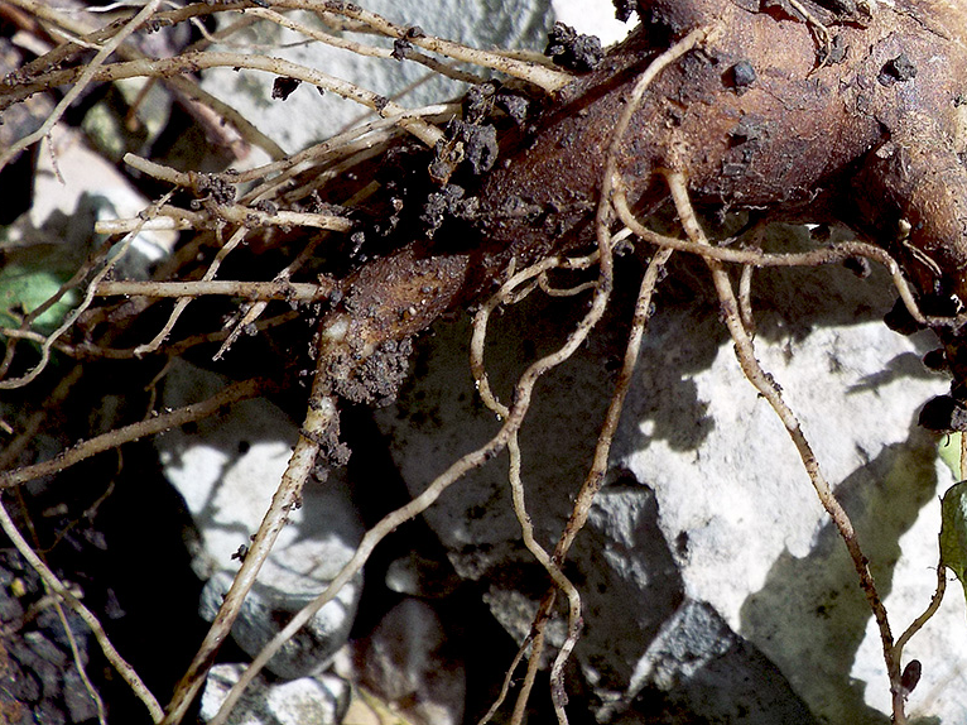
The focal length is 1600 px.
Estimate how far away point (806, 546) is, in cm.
16.4
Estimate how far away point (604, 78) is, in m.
0.154
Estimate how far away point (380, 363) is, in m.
0.157
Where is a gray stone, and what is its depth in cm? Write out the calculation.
Pixel: (235, 512)
Opposite edges: (182, 363), (326, 661)
Size in the image = √((326 − 182)² + (661 − 363)²) = 331 px
Physical size ≈ 3.6 cm
Depth = focal length × physical size / size in the image = 1600 × 3.6 / 331 = 17.4 cm
